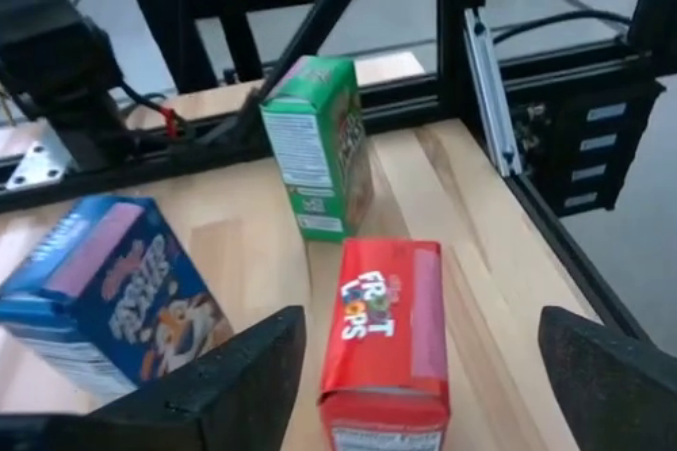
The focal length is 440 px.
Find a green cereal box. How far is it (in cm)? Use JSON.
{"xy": [313, 117], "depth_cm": 26.9}
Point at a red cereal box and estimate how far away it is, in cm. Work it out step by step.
Position in the image: (385, 390)
Opposite edges: (325, 362), (446, 362)
Span in the image = 446 − 325 = 121 px
Real span ≈ 3.9 cm
Distance from the camera = focal length × real span / span in the image = 440 × 3.9 / 121 = 14.2 cm
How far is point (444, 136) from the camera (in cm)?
44.9
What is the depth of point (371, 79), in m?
0.536
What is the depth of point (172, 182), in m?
0.433
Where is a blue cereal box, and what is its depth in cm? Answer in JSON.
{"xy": [104, 302], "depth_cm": 19.1}
